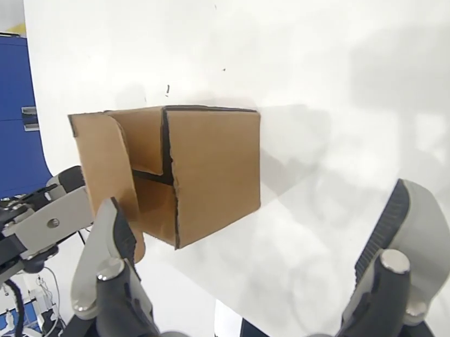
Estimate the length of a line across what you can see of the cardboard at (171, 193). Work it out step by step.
True span ≈ 8.3 cm
Edge pixels: (164, 107), (177, 248)
Span in pixels = √((177 - 164)² + (248 - 107)²) = 142 px
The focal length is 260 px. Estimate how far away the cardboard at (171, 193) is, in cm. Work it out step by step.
Distance = focal length × true span / span in pixels = 260 × 8.3 / 142 = 15.2 cm
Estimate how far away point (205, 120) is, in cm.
15.4
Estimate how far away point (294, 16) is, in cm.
16.8
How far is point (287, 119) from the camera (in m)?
0.187
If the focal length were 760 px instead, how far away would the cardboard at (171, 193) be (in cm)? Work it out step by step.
Distance = focal length × true span / span in pixels = 760 × 8.3 / 142 = 44.4 cm
